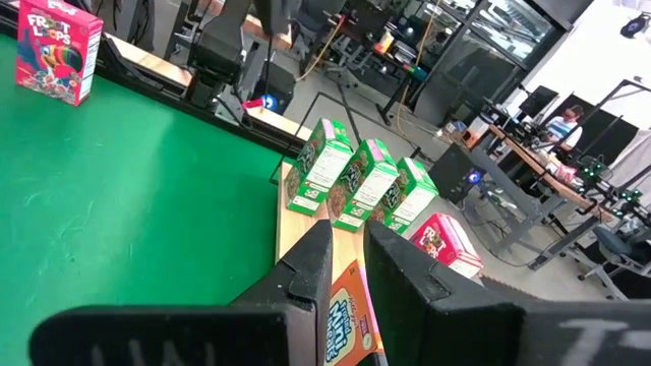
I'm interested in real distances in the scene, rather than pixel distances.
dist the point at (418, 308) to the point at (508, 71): 17.9 feet
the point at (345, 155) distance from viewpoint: 1.4 feet
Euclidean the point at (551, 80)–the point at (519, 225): 7.8 feet
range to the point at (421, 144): 14.0 feet
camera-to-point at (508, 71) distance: 15.2 feet
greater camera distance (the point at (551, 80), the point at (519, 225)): the point at (551, 80)
